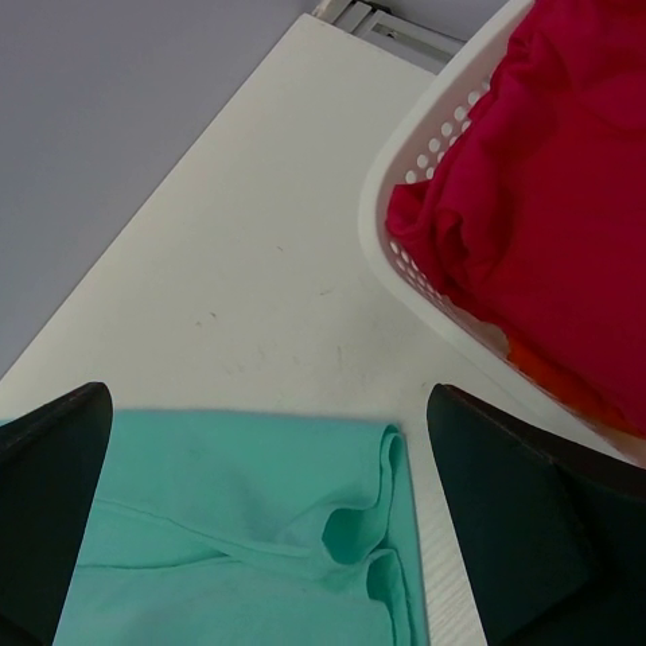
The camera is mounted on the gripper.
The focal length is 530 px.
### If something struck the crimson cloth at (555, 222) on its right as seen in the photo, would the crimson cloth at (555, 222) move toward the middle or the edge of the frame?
The middle

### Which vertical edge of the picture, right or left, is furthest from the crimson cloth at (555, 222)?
Left

